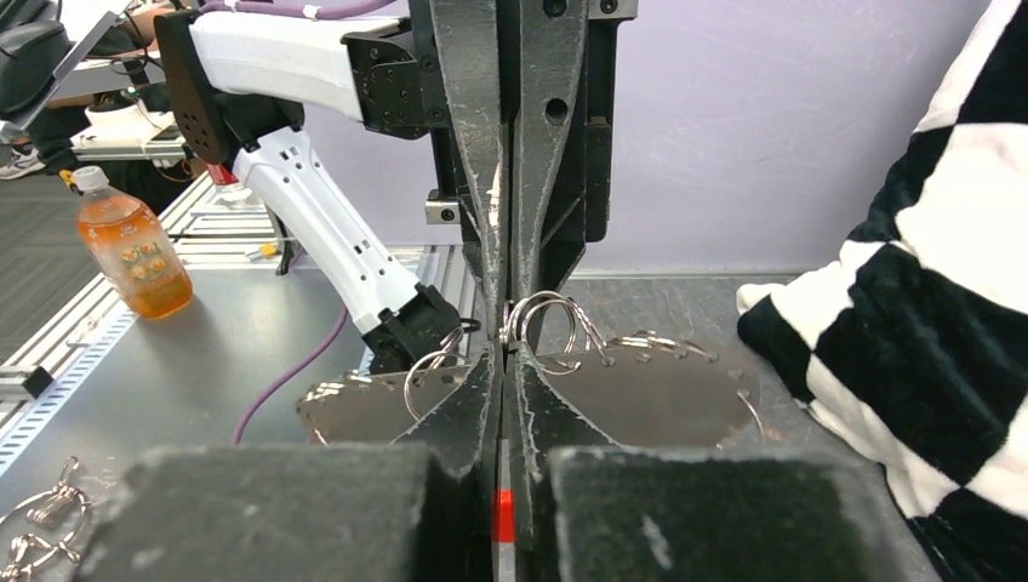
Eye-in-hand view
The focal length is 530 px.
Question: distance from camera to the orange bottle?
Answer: Around 63.2 cm.

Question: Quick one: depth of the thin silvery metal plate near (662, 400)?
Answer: Around 16.7 cm.

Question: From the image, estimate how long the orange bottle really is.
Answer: Around 20.5 cm.

